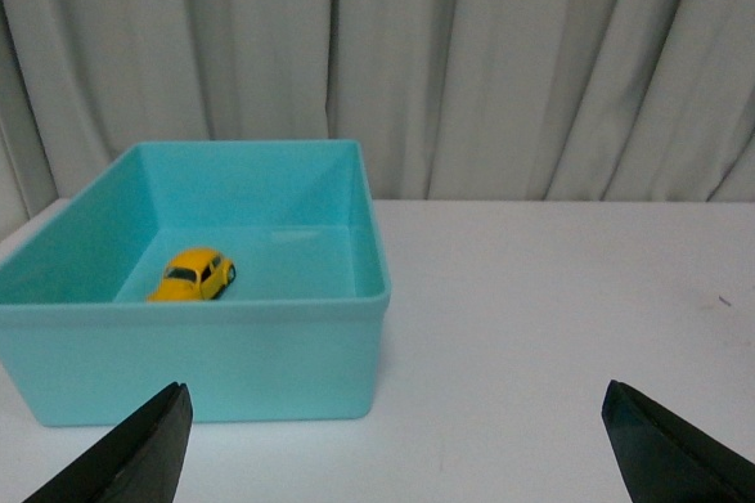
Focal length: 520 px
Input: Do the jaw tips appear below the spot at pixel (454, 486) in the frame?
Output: No.
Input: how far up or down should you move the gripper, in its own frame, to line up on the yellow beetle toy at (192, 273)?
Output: Down: 14.7 cm.
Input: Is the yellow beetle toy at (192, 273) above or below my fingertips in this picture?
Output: Above.
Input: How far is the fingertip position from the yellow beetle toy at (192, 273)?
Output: ~36.7 cm.
